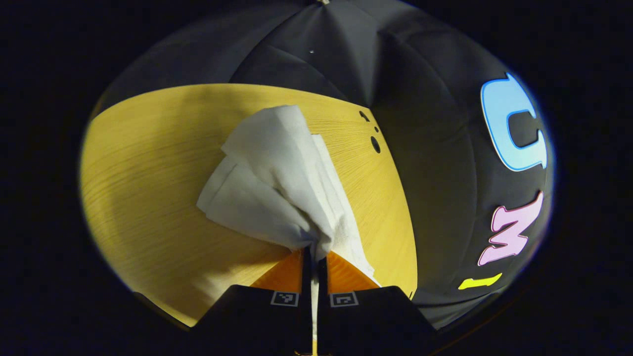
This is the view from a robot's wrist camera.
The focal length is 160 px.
Looking at pixel (418, 152) and pixel (267, 140), the one further back is pixel (418, 152).
Straight-line distance, pixel (272, 256) to the white trousers seen at (277, 183): 78 millimeters.
The photo places the white trousers seen at (277, 183) at a depth of 120 millimeters.
Of pixel (272, 256) and pixel (392, 228), the one sitting further away is pixel (392, 228).
Between pixel (331, 237) and pixel (191, 206), the object deeper in the scene is pixel (331, 237).
From the viewpoint of this photo, pixel (440, 246) is 450 millimeters away.
